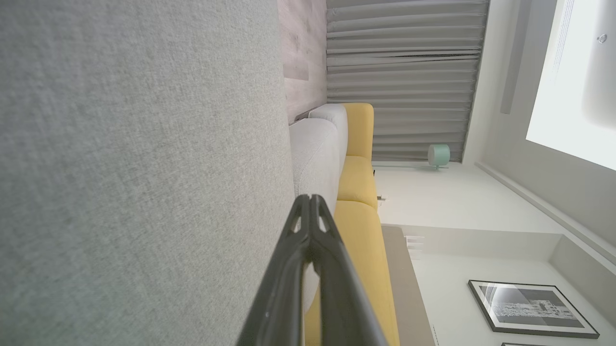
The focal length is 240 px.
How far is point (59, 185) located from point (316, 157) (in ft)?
2.498

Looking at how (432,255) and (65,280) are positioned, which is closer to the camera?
(65,280)

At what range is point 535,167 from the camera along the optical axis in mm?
2377

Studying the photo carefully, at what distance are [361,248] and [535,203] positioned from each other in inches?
85.73

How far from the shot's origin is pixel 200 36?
15.1cm

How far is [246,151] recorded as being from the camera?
215 millimetres

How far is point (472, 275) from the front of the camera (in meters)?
1.790

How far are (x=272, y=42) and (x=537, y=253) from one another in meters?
2.622

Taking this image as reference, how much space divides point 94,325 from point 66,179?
63mm

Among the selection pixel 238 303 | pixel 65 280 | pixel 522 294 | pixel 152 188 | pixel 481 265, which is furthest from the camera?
pixel 481 265

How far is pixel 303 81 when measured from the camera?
79.92 inches

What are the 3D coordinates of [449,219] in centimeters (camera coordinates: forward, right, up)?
(206.1, 125.7, -32.3)

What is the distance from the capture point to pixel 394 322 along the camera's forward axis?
2.965ft

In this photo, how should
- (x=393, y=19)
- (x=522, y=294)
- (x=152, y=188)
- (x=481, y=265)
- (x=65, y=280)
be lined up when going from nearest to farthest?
(x=65, y=280)
(x=152, y=188)
(x=522, y=294)
(x=481, y=265)
(x=393, y=19)

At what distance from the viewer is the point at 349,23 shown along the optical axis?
124.08 inches

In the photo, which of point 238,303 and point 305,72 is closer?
point 238,303

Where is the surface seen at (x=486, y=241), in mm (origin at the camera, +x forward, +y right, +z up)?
(1909, 1491, -487)

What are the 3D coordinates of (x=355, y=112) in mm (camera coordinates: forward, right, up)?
(2771, 565, 838)

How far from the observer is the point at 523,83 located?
102.38 inches

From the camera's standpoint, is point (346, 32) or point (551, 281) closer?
point (551, 281)

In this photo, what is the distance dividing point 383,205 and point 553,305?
1.386 m

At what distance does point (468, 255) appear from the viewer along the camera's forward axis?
198.3 centimetres

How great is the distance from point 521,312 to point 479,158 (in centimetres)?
260.9
